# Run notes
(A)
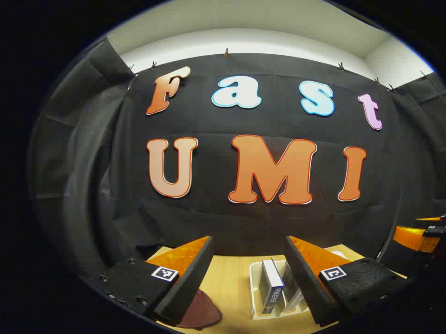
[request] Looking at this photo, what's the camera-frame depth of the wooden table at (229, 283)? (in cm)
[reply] 43.7 cm.
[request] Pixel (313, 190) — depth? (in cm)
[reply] 56.6 cm.
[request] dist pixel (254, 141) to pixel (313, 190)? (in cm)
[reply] 36.9 cm.
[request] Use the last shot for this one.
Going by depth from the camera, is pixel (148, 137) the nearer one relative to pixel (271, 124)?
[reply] Nope.
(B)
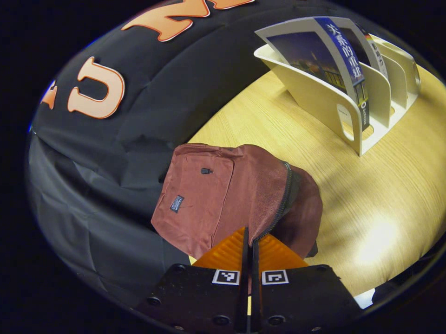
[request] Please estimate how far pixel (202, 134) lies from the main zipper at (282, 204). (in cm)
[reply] 51.3 cm.
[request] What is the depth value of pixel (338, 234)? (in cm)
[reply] 15.1 cm.
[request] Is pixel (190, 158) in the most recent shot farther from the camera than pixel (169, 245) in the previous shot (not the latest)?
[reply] Nope.
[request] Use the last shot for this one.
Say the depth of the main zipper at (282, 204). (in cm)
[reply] 12.5 cm.
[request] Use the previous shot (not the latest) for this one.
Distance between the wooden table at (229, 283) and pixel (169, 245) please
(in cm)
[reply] 40.4 cm.
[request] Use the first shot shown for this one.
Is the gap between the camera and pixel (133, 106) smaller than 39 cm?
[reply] Nope.
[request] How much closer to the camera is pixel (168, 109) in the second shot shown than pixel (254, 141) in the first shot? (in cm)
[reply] 9.5 cm.
